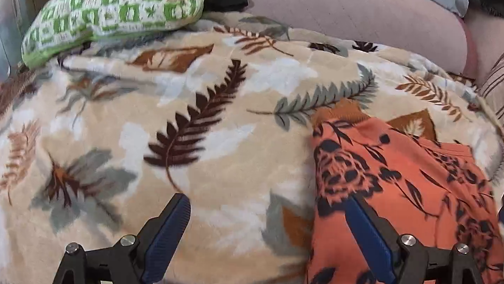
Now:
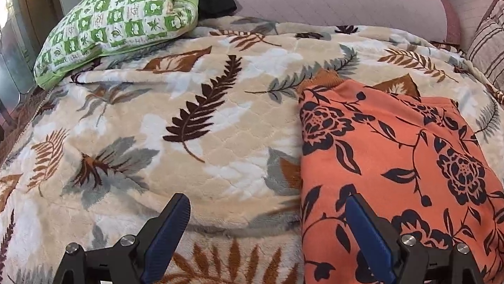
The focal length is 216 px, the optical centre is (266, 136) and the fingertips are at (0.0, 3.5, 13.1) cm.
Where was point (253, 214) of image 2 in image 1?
[247, 281]
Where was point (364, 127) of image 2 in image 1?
[392, 189]
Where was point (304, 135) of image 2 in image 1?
[320, 185]
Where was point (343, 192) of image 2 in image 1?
[361, 277]
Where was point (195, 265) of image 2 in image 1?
out of view
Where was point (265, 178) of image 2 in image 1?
[263, 231]
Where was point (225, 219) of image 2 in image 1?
out of view
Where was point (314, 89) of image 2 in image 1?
[335, 123]
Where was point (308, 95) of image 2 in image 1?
[328, 130]
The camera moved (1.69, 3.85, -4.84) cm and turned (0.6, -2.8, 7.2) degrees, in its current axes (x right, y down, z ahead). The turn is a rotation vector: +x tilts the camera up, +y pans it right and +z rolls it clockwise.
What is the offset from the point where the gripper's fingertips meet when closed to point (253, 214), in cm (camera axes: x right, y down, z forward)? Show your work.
Same point in image 1: (247, 281)
Lens distortion: too large to triangulate
Depth ≈ 17.6 cm
Right of the camera ≈ -1.1 cm
Down from the camera ≈ 6.6 cm
From the fingertips = (right, down, depth) − fingertips = (-1.1, 6.6, 17.6) − (0.0, 3.5, 13.1) = (-1.1, 3.1, 4.5) cm
Between the fingers? no
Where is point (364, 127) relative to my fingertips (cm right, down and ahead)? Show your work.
Same point in image 1: (392, 189)
Lens distortion: too large to triangulate
Depth ≈ 18.5 cm
Right of the camera ≈ 9.1 cm
Down from the camera ≈ -0.9 cm
From the fingertips = (right, down, depth) − fingertips = (9.1, -0.9, 18.5) − (0.0, 3.5, 13.1) = (9.1, -4.4, 5.4) cm
Between the fingers? no
